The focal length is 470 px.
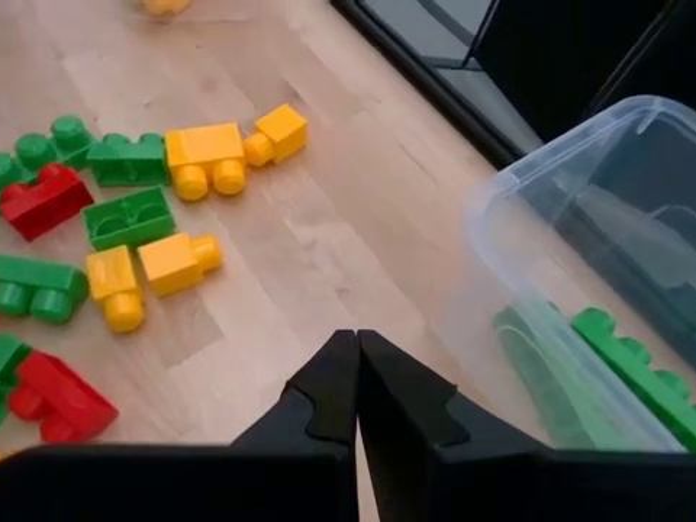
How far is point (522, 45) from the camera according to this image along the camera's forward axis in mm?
1550

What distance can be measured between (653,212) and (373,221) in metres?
0.205

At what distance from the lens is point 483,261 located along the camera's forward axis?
0.782ft

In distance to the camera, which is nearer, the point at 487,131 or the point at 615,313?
the point at 615,313

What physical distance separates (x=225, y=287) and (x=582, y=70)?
55.25 inches

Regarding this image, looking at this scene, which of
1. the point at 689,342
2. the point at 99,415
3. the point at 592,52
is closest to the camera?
the point at 99,415

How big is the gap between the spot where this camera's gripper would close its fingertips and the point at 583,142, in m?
0.238

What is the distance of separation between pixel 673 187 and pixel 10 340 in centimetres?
45.3

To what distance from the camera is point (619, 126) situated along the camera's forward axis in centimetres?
29.9

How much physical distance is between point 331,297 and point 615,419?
21.1 centimetres

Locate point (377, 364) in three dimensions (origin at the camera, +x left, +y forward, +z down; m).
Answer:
(-0.005, 0.084, 0.018)

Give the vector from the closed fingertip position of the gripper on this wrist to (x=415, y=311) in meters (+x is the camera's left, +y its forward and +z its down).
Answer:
(-0.051, 0.272, 0.021)

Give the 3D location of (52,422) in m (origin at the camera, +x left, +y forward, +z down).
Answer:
(0.190, 0.284, 0.104)

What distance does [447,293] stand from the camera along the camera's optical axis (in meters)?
0.392

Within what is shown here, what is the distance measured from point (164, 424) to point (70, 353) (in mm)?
90

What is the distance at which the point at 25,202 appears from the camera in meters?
0.345

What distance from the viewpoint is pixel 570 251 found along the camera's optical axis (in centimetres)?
41.6

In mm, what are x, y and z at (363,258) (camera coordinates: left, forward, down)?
(-12, 398, -2)

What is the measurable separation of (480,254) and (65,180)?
1.058 feet

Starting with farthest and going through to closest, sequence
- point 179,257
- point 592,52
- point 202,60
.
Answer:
point 592,52 > point 202,60 > point 179,257

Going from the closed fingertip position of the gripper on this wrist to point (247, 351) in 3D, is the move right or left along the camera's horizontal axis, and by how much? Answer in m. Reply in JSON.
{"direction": "left", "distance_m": 0.079}

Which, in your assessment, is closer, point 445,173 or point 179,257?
point 179,257

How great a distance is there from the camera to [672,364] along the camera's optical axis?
37.8 centimetres

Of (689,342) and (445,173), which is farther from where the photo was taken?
(445,173)

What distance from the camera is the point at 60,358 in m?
0.317

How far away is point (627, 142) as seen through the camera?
1.047ft

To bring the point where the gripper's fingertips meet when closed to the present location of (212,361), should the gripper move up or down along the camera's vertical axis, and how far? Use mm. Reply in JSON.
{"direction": "down", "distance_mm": 55}
